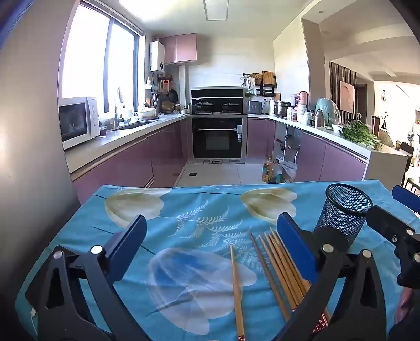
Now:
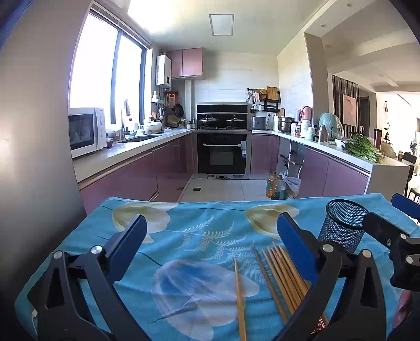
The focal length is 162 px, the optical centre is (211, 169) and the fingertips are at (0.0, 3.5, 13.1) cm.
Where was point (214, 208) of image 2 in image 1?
[208, 192]
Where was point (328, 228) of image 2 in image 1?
[328, 213]
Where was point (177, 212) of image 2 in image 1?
[171, 197]
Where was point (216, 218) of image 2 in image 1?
[211, 202]
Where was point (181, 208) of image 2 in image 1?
[174, 193]
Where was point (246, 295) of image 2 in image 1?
[243, 284]
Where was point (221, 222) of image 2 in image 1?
[216, 206]
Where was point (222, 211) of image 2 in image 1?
[217, 195]
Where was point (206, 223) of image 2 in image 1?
[200, 208]
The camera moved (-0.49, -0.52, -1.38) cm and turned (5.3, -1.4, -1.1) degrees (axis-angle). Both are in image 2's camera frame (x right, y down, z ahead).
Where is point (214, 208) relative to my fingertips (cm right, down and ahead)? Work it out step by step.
Match in image 1: (208, 192)
Lens distortion: small
With the camera's turn undone = (208, 192) rotated by (-5.3, 1.4, 1.1) degrees = (211, 208)
Parallax in x = 211 − 214 = -3 px, too small to triangulate
Depth ≈ 36.6 cm
Right of the camera ≈ 0.6 cm
Down from the camera ≈ 9.0 cm
Offset = (right, down, depth) − fingertips = (0.6, 9.0, 36.6) − (0.0, 3.5, 13.1) = (0.6, 5.5, 23.5) cm
Between the fingers? no
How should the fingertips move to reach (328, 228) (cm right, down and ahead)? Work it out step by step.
Match in image 1: (328, 213)
Lens distortion: too large to triangulate
Depth ≈ 18.3 cm
Right of the camera ≈ 17.5 cm
Down from the camera ≈ 8.8 cm
Offset = (right, down, depth) − fingertips = (17.5, 8.8, 18.3) − (0.0, 3.5, 13.1) = (17.5, 5.3, 5.2) cm
Between the fingers? no
